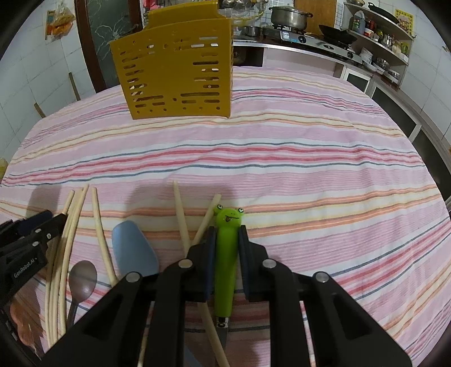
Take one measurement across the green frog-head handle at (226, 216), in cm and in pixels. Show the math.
True size ≈ 1.7 cm
Edge pixels: (215, 215), (240, 219)
Size in the image = √((240 - 215)² + (219 - 215)²) = 25 px
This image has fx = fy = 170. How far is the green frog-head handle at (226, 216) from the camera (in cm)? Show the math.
Depth = focal length · true size / size in the image = 170 · 1.7 / 25 = 11.6 cm
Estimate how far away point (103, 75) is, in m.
1.082
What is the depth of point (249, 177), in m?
0.153
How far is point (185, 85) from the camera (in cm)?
18.5
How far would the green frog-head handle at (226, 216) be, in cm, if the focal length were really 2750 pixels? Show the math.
Depth = focal length · true size / size in the image = 2750 · 1.7 / 25 = 187.0 cm
